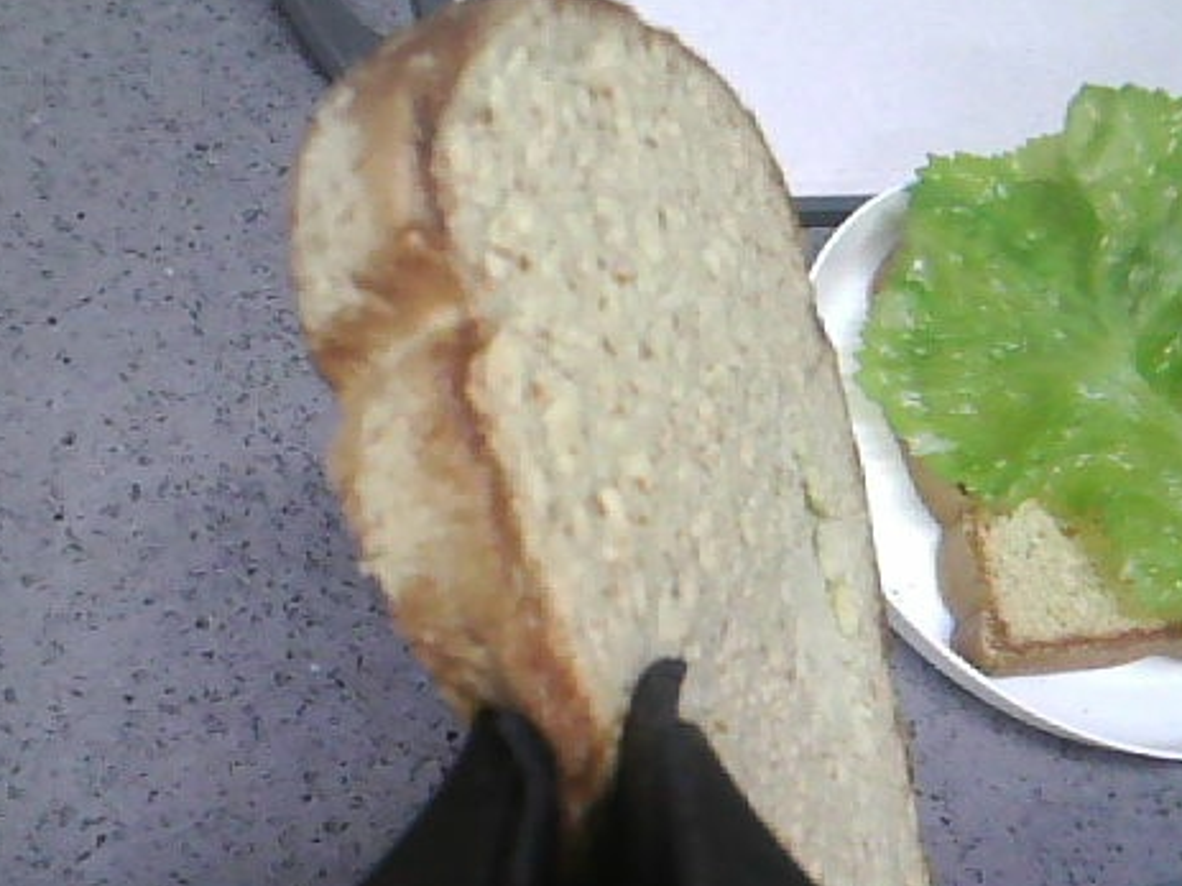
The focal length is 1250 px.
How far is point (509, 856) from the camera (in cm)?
9.1
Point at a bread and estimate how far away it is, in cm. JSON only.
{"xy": [593, 463], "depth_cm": 12.1}
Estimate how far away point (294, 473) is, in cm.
29.9
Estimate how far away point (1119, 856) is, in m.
0.31
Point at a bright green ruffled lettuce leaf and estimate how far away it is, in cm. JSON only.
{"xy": [1083, 320], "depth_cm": 32.9}
